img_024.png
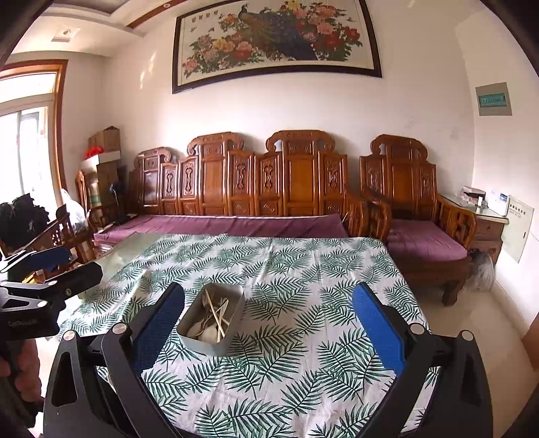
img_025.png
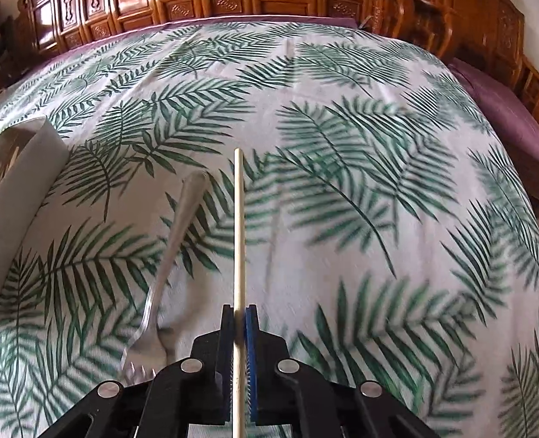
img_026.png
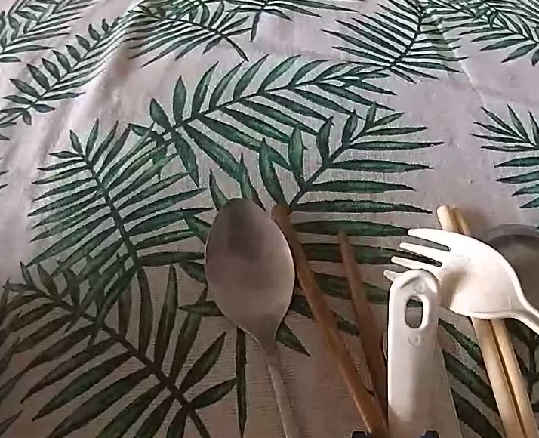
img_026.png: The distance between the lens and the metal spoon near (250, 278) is fifteen centimetres.
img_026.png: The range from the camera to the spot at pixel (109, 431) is thirteen centimetres.
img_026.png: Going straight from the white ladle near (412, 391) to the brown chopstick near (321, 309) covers four centimetres.
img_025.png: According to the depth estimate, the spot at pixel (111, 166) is twenty-one centimetres from the camera.
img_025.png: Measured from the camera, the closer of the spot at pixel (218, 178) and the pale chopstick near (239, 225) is the pale chopstick near (239, 225).
